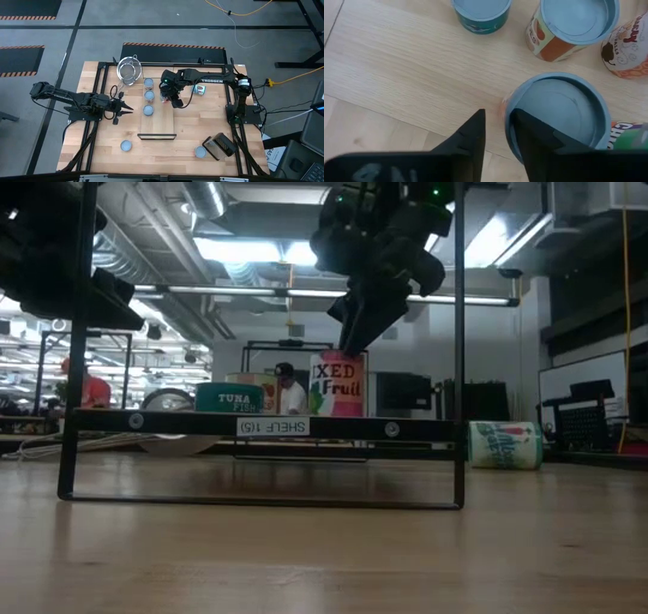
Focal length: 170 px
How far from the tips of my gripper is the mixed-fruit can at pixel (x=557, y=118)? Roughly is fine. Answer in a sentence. The gap between the jaw tips and the mixed-fruit can at pixel (x=557, y=118) is about 34 millimeters.
